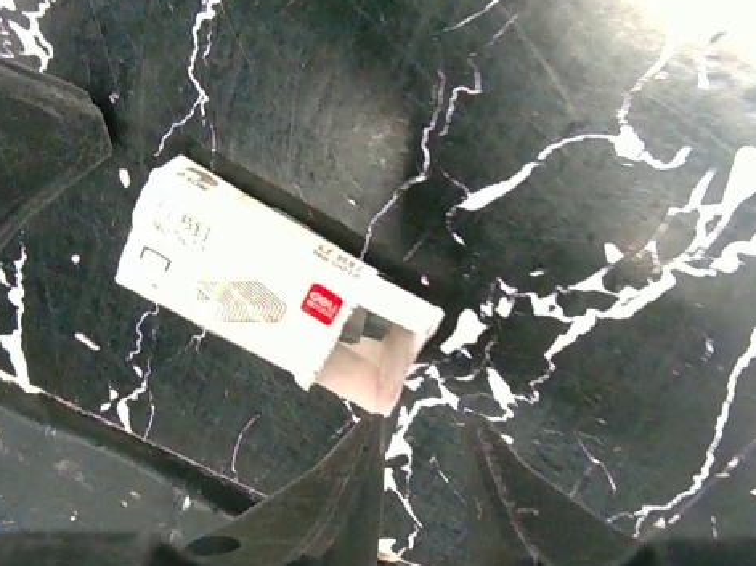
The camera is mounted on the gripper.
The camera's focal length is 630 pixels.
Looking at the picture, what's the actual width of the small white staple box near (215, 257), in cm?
Around 3.2 cm
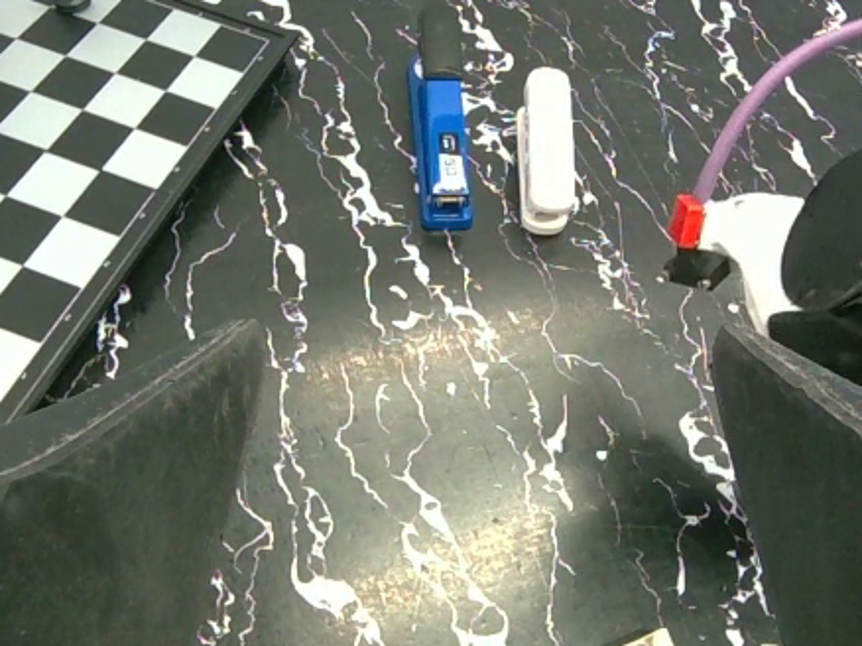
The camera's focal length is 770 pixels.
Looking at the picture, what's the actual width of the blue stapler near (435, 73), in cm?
Around 3.2 cm
